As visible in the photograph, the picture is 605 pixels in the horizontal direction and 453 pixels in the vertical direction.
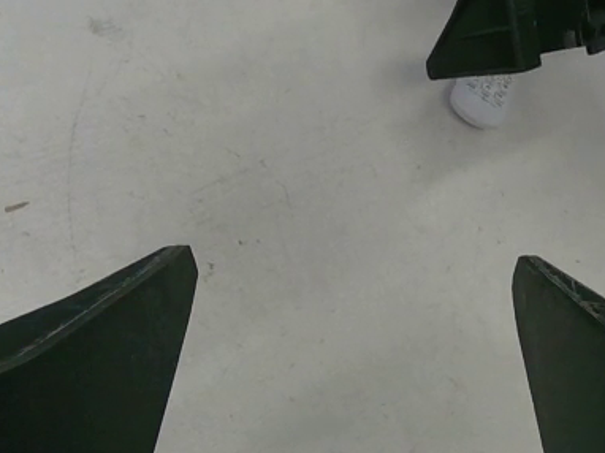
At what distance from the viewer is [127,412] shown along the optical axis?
0.390 feet

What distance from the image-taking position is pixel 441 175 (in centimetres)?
45.3

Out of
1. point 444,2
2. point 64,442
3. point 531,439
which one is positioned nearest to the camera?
point 64,442

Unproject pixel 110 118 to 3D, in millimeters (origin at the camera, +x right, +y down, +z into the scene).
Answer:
(-118, -67, 397)

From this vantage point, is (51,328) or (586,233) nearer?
(51,328)

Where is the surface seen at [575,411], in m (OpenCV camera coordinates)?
(0.046, 0.031, 0.101)

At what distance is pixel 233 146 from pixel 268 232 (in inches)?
2.41

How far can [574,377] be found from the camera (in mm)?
102

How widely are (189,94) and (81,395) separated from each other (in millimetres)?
336

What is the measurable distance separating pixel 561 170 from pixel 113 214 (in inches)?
13.38

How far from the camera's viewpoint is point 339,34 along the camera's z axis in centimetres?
46.2

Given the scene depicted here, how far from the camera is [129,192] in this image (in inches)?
15.23

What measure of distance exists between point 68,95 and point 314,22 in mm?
179

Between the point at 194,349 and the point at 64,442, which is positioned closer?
the point at 64,442

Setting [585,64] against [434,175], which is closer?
[434,175]

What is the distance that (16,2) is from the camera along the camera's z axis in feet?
1.315

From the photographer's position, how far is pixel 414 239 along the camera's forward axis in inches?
16.98

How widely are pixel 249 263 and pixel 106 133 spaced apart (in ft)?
0.387

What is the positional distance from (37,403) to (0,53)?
357mm

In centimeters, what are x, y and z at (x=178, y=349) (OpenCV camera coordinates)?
(-2.8, 2.8, 14.8)

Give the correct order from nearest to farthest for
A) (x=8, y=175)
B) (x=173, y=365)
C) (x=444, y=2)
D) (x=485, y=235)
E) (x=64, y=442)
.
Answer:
(x=64, y=442) → (x=173, y=365) → (x=8, y=175) → (x=485, y=235) → (x=444, y=2)

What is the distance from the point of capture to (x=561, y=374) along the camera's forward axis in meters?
0.109

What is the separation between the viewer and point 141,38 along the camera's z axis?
417 mm
